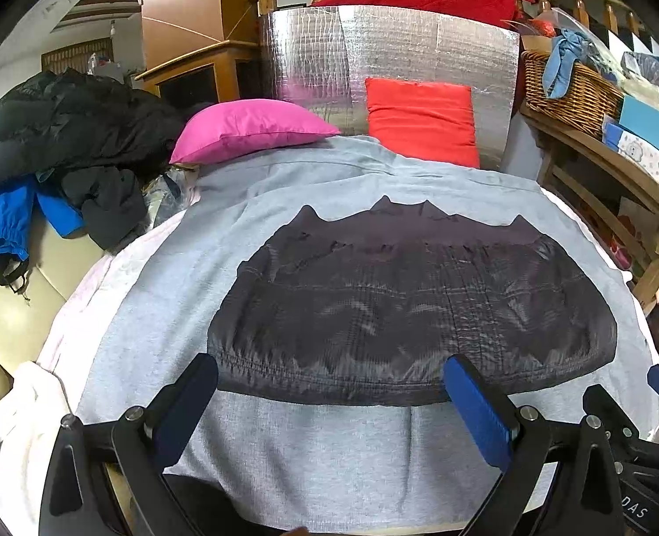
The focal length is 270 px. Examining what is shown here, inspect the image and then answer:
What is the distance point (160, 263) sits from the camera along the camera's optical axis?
0.459 meters

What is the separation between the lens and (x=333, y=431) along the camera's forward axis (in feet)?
0.758

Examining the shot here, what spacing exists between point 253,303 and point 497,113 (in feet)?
3.678

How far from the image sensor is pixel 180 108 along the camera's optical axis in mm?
777

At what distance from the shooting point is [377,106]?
0.833 metres

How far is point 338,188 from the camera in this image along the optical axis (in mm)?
601

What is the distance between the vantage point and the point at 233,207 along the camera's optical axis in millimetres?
589

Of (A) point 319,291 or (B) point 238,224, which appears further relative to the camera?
(B) point 238,224

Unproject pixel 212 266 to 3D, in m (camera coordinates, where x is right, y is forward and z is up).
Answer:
(-0.196, 0.423, 0.003)

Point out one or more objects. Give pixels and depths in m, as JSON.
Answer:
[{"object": "dark quilted garment", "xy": [409, 311], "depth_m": 0.269}, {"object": "pink pillow", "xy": [246, 128], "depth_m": 0.531}, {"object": "red pillow", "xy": [420, 120], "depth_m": 0.793}, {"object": "silver foil panel", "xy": [387, 63], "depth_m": 0.782}, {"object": "grey cloth", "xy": [312, 456], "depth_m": 0.213}]

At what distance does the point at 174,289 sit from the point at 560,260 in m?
0.659

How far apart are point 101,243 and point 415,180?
756 mm

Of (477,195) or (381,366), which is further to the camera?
(477,195)

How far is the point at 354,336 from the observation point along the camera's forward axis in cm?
25.0

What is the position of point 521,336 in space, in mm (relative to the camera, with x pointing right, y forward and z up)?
(205, 230, -71)

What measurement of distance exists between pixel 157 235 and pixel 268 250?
1.255 feet

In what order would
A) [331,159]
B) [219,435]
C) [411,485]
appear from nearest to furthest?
1. [411,485]
2. [219,435]
3. [331,159]

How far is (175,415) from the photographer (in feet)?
0.219
